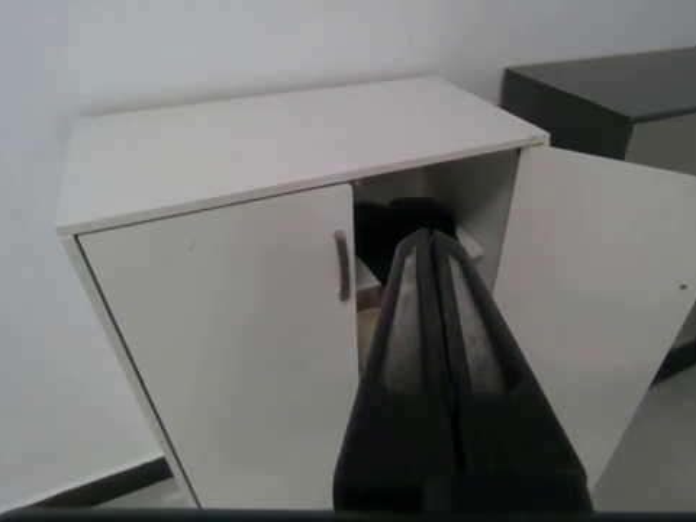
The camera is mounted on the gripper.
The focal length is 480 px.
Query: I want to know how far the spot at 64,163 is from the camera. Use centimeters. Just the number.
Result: 55.7
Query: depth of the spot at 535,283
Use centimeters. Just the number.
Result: 57.2
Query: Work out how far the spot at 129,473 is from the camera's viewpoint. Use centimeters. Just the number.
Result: 86.2
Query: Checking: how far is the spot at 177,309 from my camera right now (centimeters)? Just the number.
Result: 40.5
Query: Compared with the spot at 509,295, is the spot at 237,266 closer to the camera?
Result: yes
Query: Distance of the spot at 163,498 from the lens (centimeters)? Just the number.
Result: 85.9
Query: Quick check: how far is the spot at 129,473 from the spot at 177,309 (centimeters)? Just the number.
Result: 61.7
